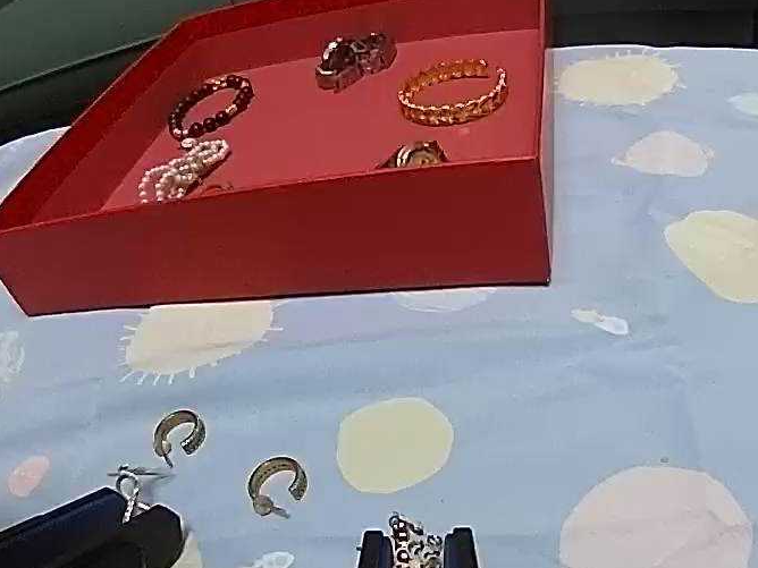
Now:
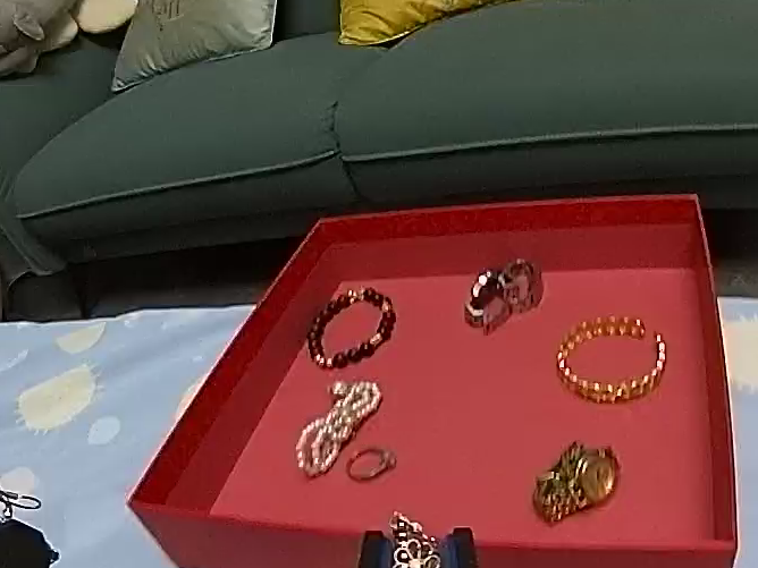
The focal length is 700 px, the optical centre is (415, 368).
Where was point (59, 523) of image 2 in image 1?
out of view
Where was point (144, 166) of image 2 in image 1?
[49, 48]
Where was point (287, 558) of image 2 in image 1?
[113, 261]
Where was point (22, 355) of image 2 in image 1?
out of view
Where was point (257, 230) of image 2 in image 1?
hidden
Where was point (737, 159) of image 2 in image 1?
out of view
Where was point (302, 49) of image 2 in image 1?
out of view
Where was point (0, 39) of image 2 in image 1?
out of view
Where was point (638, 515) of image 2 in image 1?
hidden
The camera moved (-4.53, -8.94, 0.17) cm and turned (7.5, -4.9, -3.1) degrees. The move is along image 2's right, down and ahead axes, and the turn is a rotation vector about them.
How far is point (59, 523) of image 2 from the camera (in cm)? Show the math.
Same point in image 1: out of view, so can't triangulate
Depth ≈ 35.3 cm
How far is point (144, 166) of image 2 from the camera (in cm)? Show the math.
Same point in image 1: (49, 48)
Lens distortion: too large to triangulate
Depth ≈ 103.8 cm
